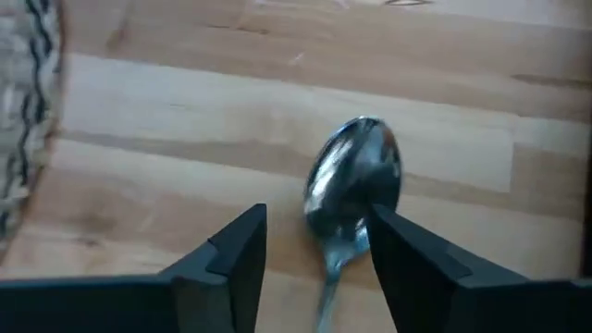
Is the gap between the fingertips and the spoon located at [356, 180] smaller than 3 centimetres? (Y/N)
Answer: Y
